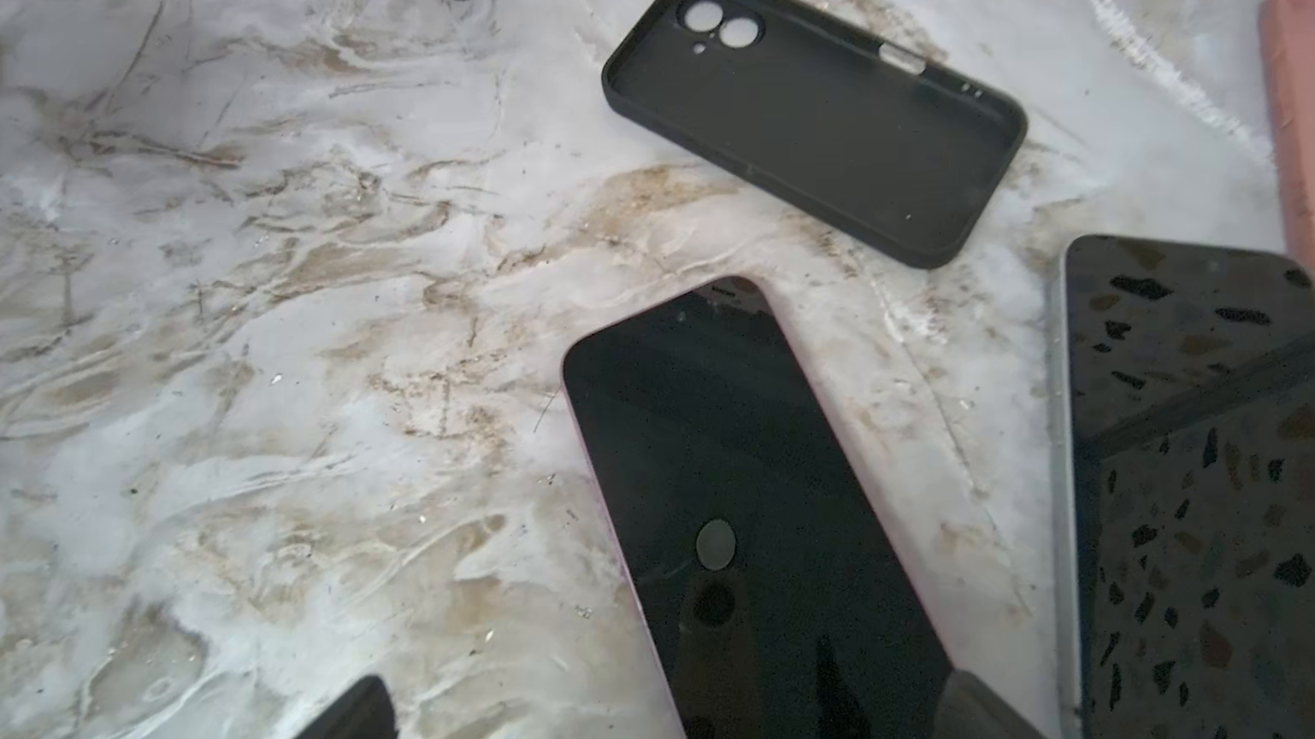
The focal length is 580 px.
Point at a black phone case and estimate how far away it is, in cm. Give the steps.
Position in the image: (881, 143)
Edge pixels: (641, 17), (990, 196)
Span in the image = √((990 − 641)² + (196 − 17)²) = 392 px
Real span ≈ 15.4 cm
Distance = focal length × real span ÷ span in the image = 580 × 15.4 ÷ 392 = 22.8 cm
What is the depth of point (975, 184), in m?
0.205
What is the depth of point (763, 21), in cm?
24.0
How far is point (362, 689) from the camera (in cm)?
8.8
